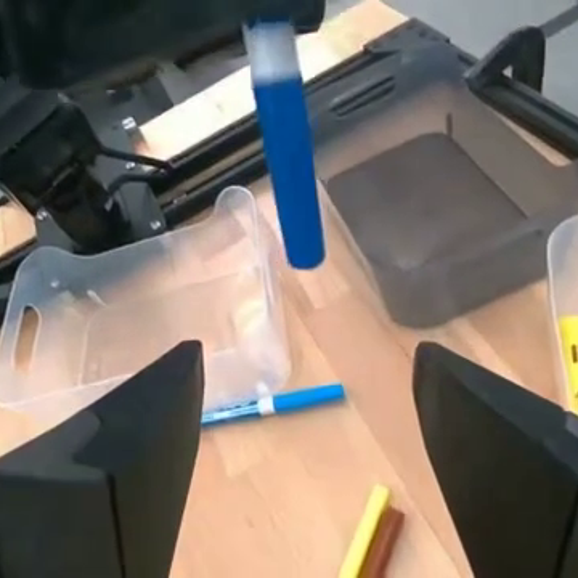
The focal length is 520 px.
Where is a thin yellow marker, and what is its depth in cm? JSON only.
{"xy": [379, 495], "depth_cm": 30.1}
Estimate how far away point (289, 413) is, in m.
0.353
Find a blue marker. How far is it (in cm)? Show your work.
Position in the image: (280, 93)
Endpoints: (264, 148), (311, 140)
Size in the image = √((311 − 264)² + (148 − 140)²) = 48 px
Actual size ≈ 1.1 cm
Distance = focal length × actual size ÷ size in the image = 520 × 1.1 ÷ 48 = 11.9 cm
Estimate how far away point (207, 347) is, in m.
0.406
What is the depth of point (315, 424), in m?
0.343
